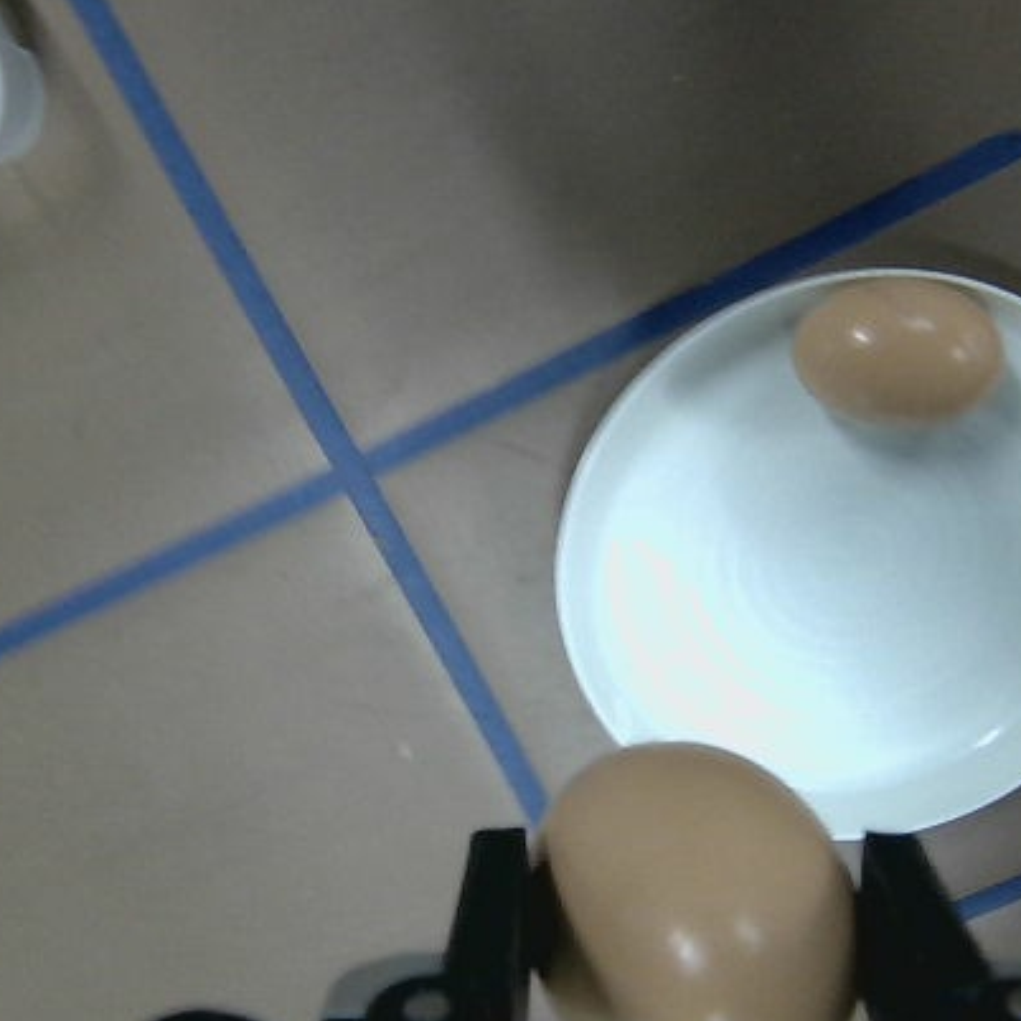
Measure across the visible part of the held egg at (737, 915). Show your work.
Actual span ≈ 3.4 cm
Opposite edges: (578, 952), (851, 890)
Span in the image = √((851 − 578)² + (952 − 890)²) = 280 px
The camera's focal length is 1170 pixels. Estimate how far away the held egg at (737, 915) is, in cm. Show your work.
Distance from the camera = focal length × actual span ÷ span in the image = 1170 × 3.4 ÷ 280 = 14.2 cm
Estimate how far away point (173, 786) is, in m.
0.385
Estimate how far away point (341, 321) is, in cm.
34.1
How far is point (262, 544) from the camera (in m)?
0.361
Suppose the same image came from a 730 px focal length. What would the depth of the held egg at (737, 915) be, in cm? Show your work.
Distance from the camera = focal length × actual span ÷ span in the image = 730 × 3.4 ÷ 280 = 8.9 cm
